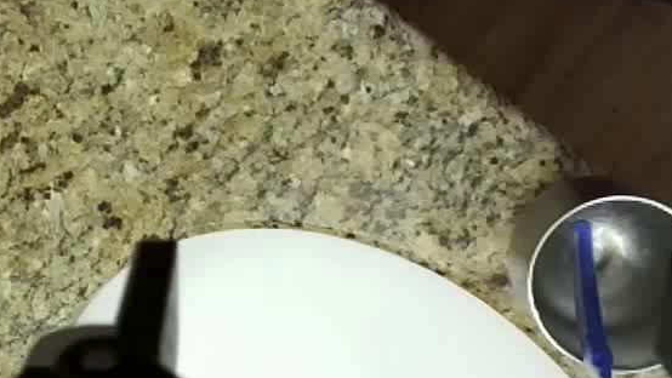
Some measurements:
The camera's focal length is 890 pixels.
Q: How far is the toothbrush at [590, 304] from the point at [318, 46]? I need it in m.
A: 0.219
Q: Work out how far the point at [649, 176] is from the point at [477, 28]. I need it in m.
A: 0.348
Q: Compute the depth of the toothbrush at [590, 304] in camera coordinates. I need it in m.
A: 0.440
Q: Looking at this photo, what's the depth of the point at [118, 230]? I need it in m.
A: 0.570
